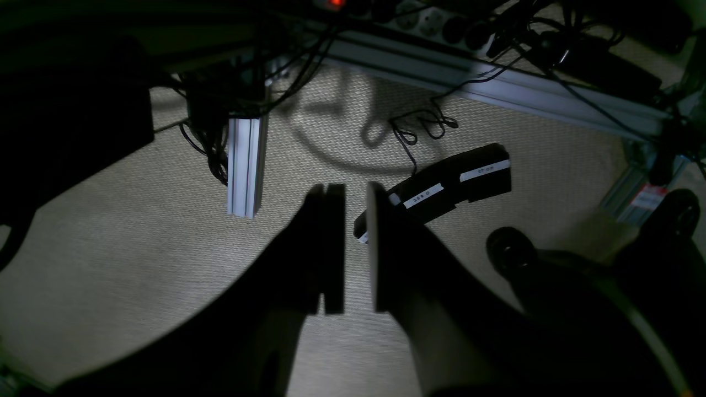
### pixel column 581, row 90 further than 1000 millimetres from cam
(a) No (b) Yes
a

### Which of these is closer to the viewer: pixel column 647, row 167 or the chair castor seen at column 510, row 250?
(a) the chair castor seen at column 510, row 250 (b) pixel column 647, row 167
b

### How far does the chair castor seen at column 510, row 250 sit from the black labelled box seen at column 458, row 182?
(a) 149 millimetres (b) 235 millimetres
b

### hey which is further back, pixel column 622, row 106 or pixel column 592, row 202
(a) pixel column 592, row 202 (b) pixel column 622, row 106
a

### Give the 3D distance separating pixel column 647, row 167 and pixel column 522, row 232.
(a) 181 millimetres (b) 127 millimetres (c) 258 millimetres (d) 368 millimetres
c

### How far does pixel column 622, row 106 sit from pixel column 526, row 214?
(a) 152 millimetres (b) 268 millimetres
b

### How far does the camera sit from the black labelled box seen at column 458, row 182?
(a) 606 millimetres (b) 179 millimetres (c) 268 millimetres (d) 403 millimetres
a

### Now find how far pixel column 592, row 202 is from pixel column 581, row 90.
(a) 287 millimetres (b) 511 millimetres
a

